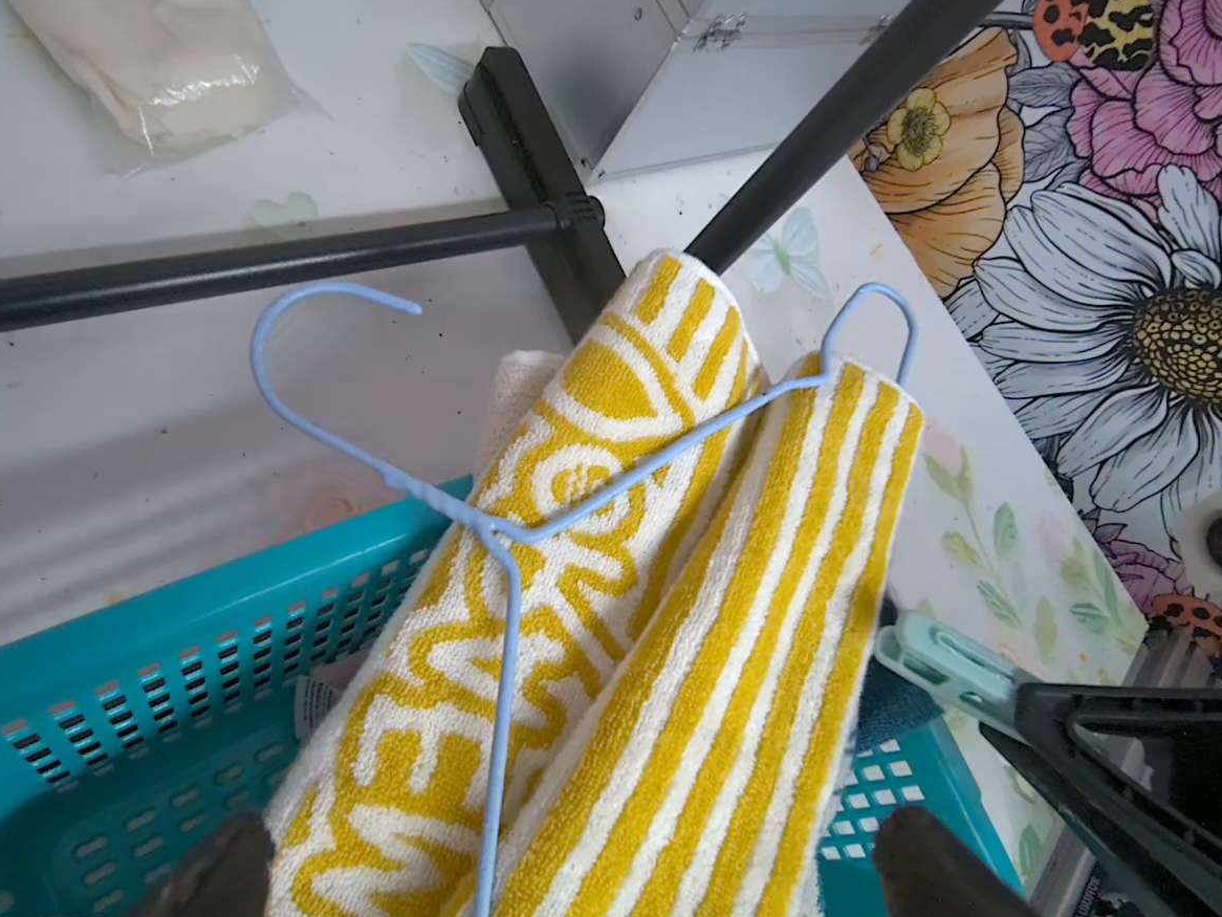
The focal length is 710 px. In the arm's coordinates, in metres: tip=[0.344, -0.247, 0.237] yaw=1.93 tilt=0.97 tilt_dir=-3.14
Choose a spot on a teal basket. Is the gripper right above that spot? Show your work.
Teal basket: at (16, 786)
Where the gripper would land: (392, 820)
Offset right in the image ≈ -0.095 m
Offset up in the image ≈ 0.008 m
Image right, in the arm's axes = (cos(yaw), sin(yaw)) = (cos(1.93), sin(1.93)) = (-0.352, 0.936)
Image up, in the arm's axes = (-sin(yaw), cos(yaw)) = (-0.936, -0.352)
Move = offset right · image right + offset up · image up = -0.095 · (-0.352, 0.936) + 0.008 · (-0.936, -0.352) = (0.026, -0.092) m
Goal = tip + move = (0.344, -0.247) + (0.026, -0.092) = (0.370, -0.339) m
Length of the move = √(0.026² + (-0.092)²) = 0.096 m
Lined up (within 0.02 m)? 0.096 ≥ 0.02, so no
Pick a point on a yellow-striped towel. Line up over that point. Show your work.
Yellow-striped towel: at (701, 608)
Where the gripper would land: (392, 820)
Offset right in the image ≈ 0.081 m
Offset up in the image ≈ 0.055 m
Image right, in the arm's axes = (cos(yaw), sin(yaw)) = (cos(1.93), sin(1.93)) = (-0.352, 0.936)
Image up, in the arm's axes = (-sin(yaw), cos(yaw)) = (-0.936, -0.352)
Move = offset right · image right + offset up · image up = 0.081 · (-0.352, 0.936) + 0.055 · (-0.936, -0.352) = (-0.080, 0.056) m
Goal = tip + move = (0.344, -0.247) + (-0.080, 0.056) = (0.264, -0.191) m
Length of the move = √((-0.080)² + 0.056²) = 0.098 m
Lined up already (within 0.02 m)? 0.098 ≥ 0.02, so no
